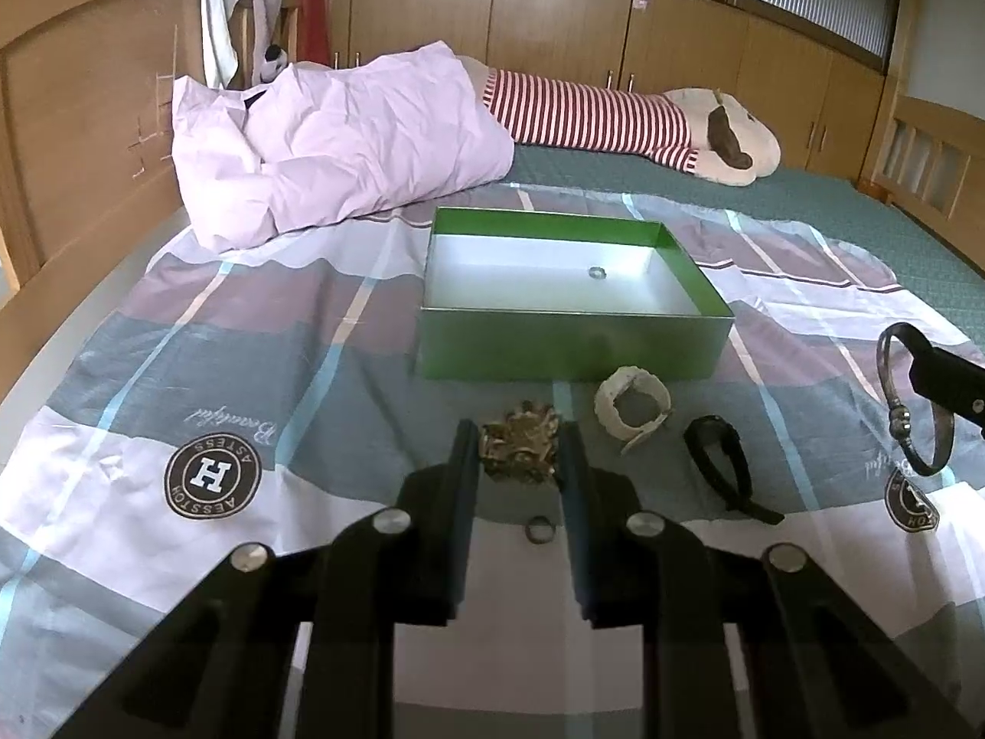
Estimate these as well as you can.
Measure the width of the green box from the image.
12.1 inches
Which is nearer in depth, the gold brooch or the bedsheet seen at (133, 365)?
the gold brooch
Based on this photo, what's the distance between the green box seen at (569, 350) and the gold brooch seen at (521, 453)?
10.4 inches
Depth estimate for the green box, please.
15.2 inches
